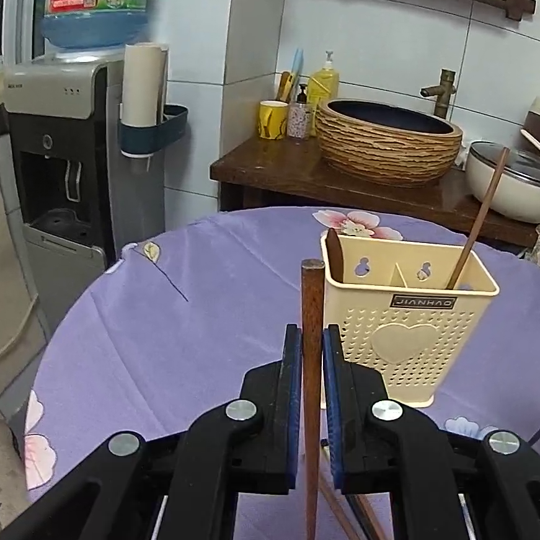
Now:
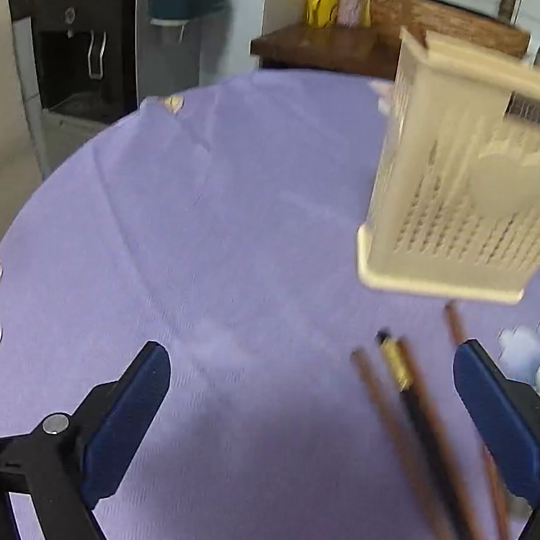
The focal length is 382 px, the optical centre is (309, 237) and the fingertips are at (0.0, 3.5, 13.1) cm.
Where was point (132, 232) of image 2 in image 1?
[139, 373]
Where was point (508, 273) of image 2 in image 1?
[416, 388]
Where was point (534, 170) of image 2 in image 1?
[420, 328]
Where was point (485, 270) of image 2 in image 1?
[397, 389]
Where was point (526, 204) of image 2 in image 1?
[419, 348]
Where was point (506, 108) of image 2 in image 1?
[391, 302]
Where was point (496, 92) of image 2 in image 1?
[383, 294]
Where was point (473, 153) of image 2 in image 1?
[373, 328]
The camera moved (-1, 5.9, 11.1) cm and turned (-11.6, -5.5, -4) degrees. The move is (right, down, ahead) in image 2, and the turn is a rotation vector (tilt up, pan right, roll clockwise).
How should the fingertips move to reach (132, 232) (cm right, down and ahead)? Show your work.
In image 1: (139, 373)
Lens distortion: too large to triangulate
Estimated depth ≈ 25.9 cm
Right of the camera ≈ -13.0 cm
Down from the camera ≈ -0.4 cm
Offset = (right, down, depth) - fingertips = (-13.0, -0.4, 25.9) - (0.0, 3.5, 13.1) = (-13.0, -3.9, 12.8) cm
Between the fingers? no
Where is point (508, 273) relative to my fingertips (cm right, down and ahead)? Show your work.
In image 1: (416, 388)
Lens distortion: too large to triangulate
Estimated depth ≈ 24.3 cm
Right of the camera ≈ 14.0 cm
Down from the camera ≈ 2.5 cm
Offset = (right, down, depth) - fingertips = (14.0, 2.5, 24.3) - (0.0, 3.5, 13.1) = (14.0, -1.0, 11.2) cm
Between the fingers? no
